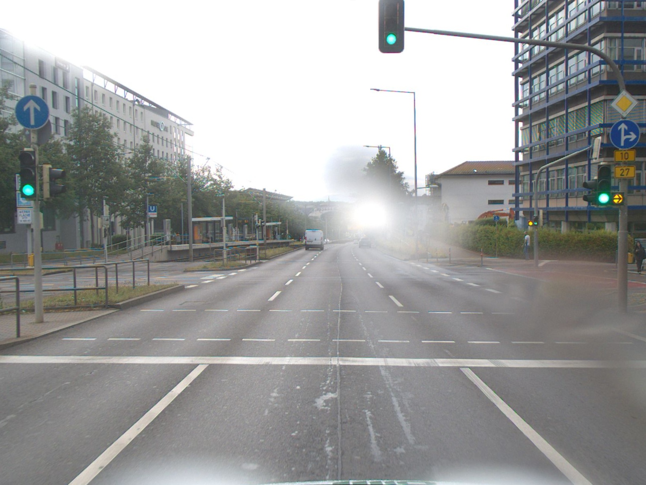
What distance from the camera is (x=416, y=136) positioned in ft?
151

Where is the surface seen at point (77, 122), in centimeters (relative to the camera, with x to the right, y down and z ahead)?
(-2739, -1275, 7401)

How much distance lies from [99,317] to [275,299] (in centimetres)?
488

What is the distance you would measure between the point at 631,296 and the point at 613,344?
723 centimetres

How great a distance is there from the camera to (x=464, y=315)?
523 inches

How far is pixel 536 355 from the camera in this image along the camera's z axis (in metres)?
8.78

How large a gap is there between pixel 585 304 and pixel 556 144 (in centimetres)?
3761

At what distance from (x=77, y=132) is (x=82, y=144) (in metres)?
1.40

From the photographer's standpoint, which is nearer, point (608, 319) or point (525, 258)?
point (608, 319)

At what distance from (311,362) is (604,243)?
109ft

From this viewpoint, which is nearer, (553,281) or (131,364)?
(131,364)

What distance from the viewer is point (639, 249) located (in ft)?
105

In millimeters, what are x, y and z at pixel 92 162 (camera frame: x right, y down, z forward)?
(-25556, -8411, 73393)

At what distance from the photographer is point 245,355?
29.1 ft

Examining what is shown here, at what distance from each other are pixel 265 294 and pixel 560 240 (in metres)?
27.3

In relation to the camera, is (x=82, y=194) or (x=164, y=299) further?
(x=82, y=194)

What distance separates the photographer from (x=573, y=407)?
236 inches

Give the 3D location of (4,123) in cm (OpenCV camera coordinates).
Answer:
(-2660, -949, 5563)

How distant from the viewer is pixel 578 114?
45.2 m

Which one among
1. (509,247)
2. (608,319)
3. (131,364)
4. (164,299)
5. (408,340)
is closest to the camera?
(131,364)

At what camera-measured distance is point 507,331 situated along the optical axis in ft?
36.6

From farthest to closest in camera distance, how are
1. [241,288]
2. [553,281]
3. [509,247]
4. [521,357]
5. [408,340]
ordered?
[509,247]
[553,281]
[241,288]
[408,340]
[521,357]

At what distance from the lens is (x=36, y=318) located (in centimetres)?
1300
